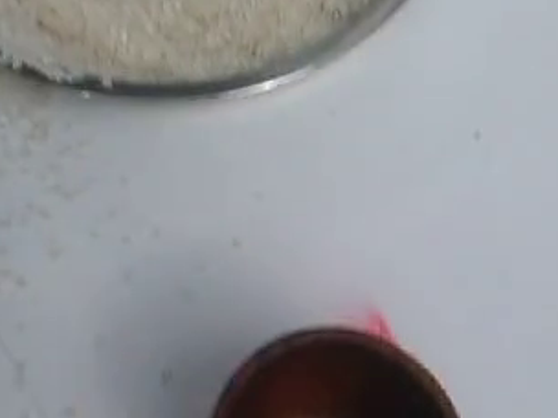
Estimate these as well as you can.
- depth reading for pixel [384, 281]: 34 centimeters
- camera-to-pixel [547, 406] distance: 32 centimeters
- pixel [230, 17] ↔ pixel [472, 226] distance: 12 centimeters
